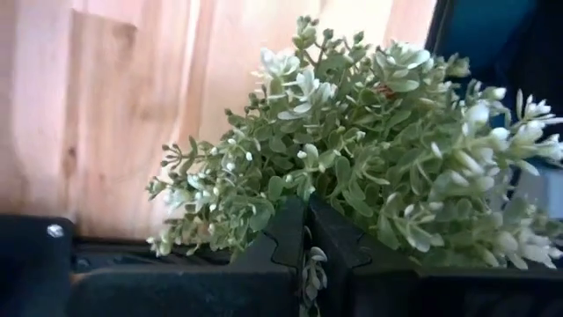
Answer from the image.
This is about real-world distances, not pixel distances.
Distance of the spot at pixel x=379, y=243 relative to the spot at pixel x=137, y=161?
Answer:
approx. 24.2 centimeters
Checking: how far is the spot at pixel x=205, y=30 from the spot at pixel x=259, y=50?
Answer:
approx. 4.9 centimeters
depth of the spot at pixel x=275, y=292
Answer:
approx. 3.5 centimeters
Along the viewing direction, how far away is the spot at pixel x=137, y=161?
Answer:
approx. 25.5 centimeters
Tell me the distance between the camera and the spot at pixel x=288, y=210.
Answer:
approx. 9.0 centimeters
